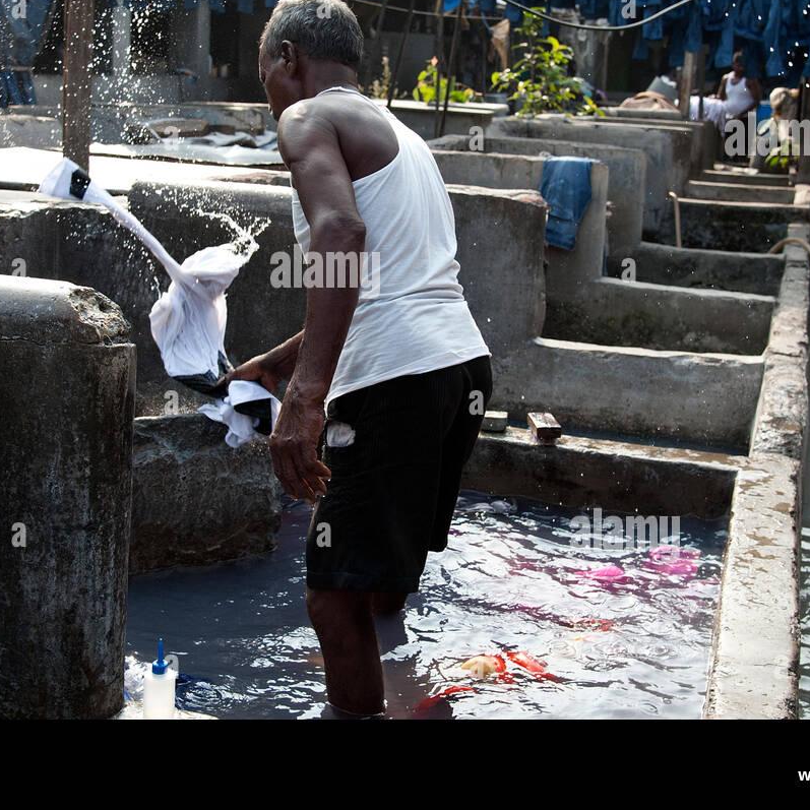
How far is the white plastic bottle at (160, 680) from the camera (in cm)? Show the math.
Edges: (162, 640), (157, 719)
True size ~ 16.3 cm
Apparent size = sqrt((162 - 157)**2 + (719 - 640)**2) = 79 px
Focal length ~ 1180 px
Depth = focal length * true size / apparent size = 1180 * 16.3 / 79 = 243.5 cm
